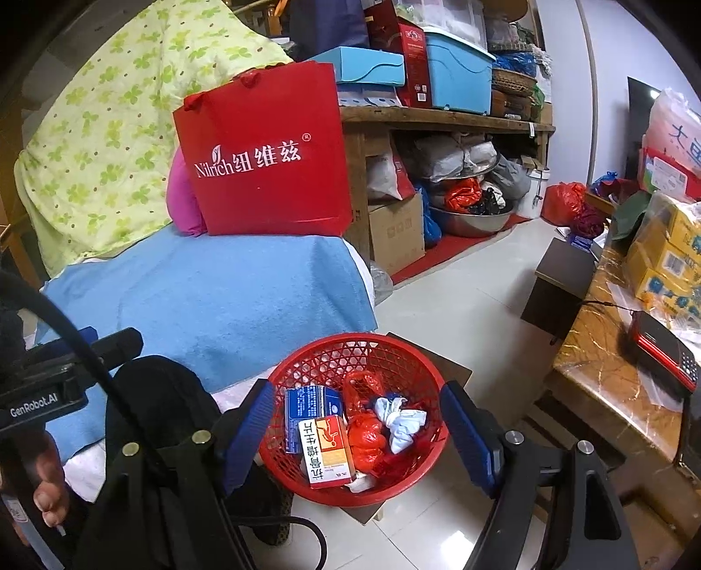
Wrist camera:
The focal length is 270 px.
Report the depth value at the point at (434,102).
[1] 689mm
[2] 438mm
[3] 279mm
1
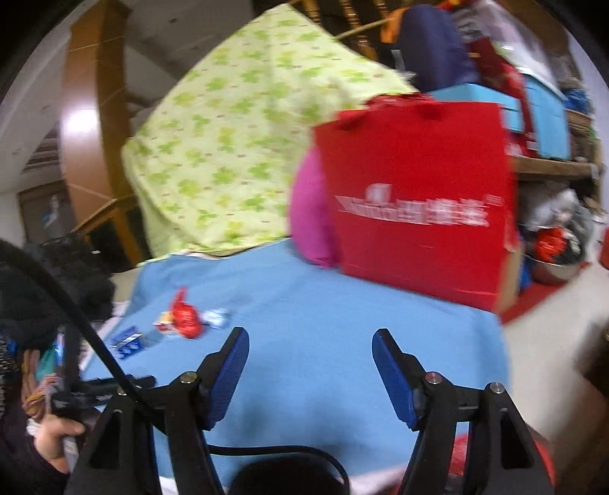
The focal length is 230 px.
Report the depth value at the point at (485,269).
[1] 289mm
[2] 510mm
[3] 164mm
1
